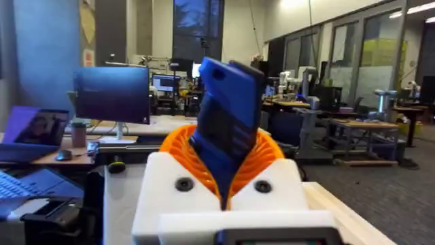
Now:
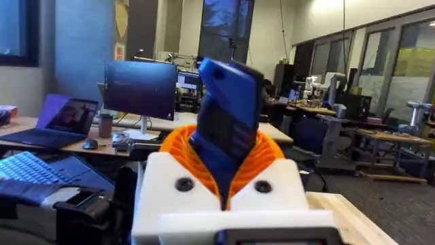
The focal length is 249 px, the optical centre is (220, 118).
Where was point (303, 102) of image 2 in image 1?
[279, 97]
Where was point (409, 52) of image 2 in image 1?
[373, 43]
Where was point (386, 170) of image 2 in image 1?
[361, 156]
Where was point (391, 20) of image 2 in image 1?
[355, 14]
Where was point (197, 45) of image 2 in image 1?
[171, 47]
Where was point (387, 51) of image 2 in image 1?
[353, 43]
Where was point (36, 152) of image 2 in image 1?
[6, 169]
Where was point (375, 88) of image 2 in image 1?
[345, 79]
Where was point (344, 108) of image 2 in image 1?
[318, 100]
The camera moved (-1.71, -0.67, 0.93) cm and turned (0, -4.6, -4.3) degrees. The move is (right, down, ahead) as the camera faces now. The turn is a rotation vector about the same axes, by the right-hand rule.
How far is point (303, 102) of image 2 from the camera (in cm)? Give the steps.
In image 1: (279, 97)
Lens distortion: small
Corrected for the turn = (279, 97) rotated by (0, 4.6, 4.3) degrees = (302, 102)
Shift in x = 302 - 303 = -1 px, too small to triangulate
Depth ≈ 431.6 cm
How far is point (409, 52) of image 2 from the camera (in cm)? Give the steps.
In image 1: (373, 43)
Lens distortion: small
Corrected for the turn = (373, 43) rotated by (0, 4.6, 4.3) degrees = (408, 52)
Shift in x = 408 - 409 = -1 px, too small to triangulate
Depth ≈ 437.0 cm
